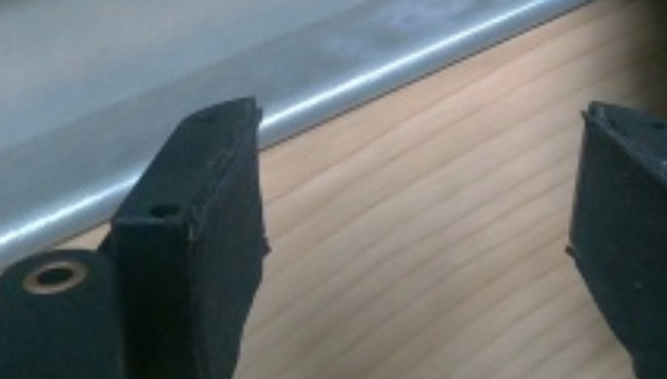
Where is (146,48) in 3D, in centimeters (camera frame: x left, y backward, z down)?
(5.0, -18.4, -3.8)

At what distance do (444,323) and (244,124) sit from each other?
0.262 ft

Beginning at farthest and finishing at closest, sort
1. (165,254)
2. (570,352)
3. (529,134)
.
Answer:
(529,134) → (570,352) → (165,254)

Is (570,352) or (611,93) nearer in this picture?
(570,352)

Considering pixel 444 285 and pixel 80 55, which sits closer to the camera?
pixel 444 285

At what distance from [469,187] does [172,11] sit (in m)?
0.095

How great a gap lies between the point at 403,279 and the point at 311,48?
0.067 metres

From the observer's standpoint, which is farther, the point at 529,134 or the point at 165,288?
the point at 529,134

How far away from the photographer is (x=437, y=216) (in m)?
0.167

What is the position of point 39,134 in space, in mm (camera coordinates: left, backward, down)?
(73, -171, -14)

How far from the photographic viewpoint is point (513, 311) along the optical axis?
15.6cm

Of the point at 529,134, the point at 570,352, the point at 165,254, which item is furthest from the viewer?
the point at 529,134

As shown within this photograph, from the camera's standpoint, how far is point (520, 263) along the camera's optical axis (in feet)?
0.530

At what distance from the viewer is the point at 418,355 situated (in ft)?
0.499

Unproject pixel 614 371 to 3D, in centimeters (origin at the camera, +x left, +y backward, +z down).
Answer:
(-6.1, -15.0, 3.9)

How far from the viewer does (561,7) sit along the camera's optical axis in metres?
0.190

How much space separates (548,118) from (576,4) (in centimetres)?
4.0

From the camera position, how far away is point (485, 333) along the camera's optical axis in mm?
154

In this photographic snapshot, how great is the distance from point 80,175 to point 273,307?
0.184 feet

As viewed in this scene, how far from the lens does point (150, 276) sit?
76 mm

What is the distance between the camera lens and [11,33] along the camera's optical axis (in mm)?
186

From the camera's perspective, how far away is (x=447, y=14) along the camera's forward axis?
189 millimetres

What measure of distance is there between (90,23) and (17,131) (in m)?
0.037
